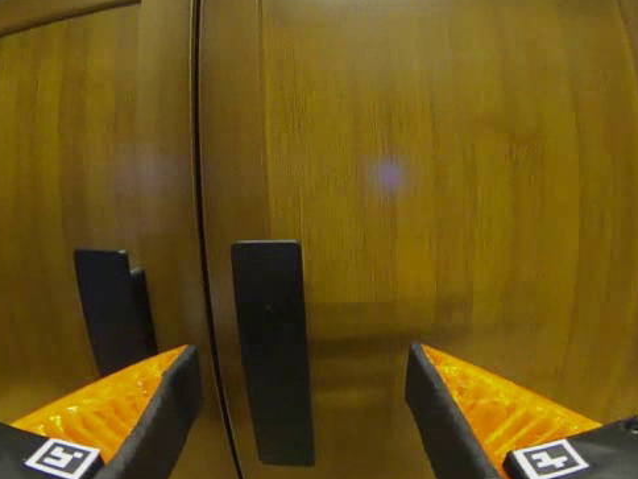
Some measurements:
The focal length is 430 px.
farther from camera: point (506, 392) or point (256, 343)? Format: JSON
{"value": "point (256, 343)"}
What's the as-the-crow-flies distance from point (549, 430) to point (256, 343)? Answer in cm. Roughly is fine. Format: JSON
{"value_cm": 14}
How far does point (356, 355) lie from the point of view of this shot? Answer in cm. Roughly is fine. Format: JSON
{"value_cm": 21}
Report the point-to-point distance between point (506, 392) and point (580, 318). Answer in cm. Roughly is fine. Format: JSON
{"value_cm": 12}
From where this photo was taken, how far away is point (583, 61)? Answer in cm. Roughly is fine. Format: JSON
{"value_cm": 17}
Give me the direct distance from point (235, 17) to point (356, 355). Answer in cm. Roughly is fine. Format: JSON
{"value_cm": 21}
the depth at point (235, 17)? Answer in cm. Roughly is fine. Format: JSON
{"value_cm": 18}
